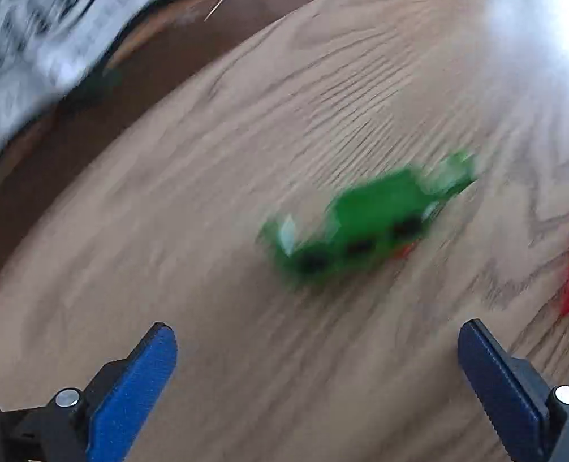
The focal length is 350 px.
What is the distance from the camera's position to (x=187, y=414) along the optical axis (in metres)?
0.098

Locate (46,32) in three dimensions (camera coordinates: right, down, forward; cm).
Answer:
(-46.6, -37.1, 46.5)

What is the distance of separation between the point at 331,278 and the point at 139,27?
73.3 centimetres

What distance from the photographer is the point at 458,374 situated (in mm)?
84

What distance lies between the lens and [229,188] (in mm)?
133

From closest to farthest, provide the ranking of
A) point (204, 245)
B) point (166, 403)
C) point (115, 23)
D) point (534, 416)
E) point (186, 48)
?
point (534, 416)
point (166, 403)
point (204, 245)
point (115, 23)
point (186, 48)

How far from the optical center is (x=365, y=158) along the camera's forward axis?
12.5 cm

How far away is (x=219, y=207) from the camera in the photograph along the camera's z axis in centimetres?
13.0

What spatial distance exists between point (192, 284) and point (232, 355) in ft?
0.097

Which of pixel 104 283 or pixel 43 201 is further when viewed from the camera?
pixel 43 201

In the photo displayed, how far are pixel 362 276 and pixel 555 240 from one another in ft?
0.228

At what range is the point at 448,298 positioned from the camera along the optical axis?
0.095 metres

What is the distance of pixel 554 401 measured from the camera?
52 mm

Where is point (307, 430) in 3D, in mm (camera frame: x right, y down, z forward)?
(6, 57, 88)

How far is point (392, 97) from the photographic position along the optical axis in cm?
13.6

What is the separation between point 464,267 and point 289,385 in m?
0.065

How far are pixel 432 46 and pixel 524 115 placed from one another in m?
0.060

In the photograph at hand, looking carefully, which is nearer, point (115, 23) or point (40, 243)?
point (40, 243)

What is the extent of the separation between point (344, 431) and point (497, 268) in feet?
0.224

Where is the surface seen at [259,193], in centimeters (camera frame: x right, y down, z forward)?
(-0.9, -1.4, 12.9)

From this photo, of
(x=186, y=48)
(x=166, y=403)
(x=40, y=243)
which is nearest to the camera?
(x=166, y=403)

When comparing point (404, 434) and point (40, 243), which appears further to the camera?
point (40, 243)

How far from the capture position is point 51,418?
0.182ft
